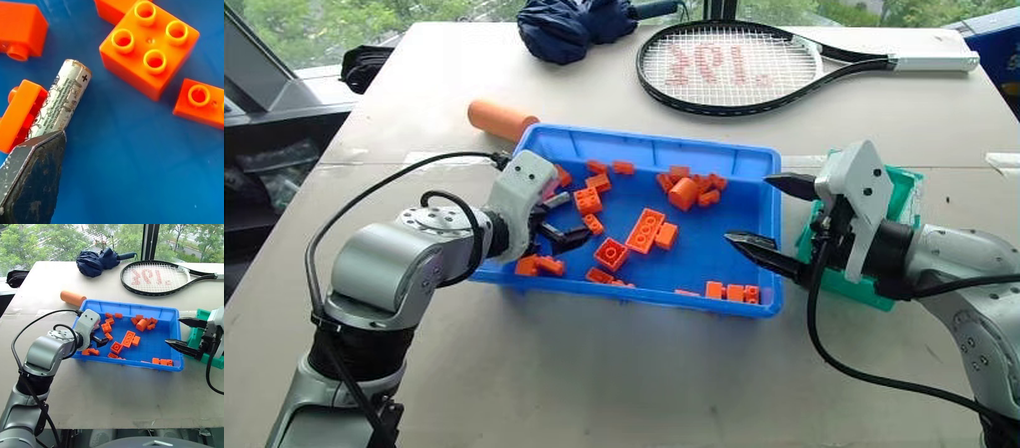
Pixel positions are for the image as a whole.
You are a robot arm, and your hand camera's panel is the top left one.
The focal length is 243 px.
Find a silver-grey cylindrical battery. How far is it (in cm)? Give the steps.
Location: (63, 97)
Opposite edges: (47, 97), (74, 110)
Apparent size = √((74 - 47)² + (110 - 97)²) = 30 px
Physical size ≈ 1.3 cm
Depth = focal length · physical size / apparent size = 243 · 1.3 / 30 = 10.5 cm
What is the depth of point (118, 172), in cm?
11.1
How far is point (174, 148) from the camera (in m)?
0.113
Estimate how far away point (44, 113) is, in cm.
10.5
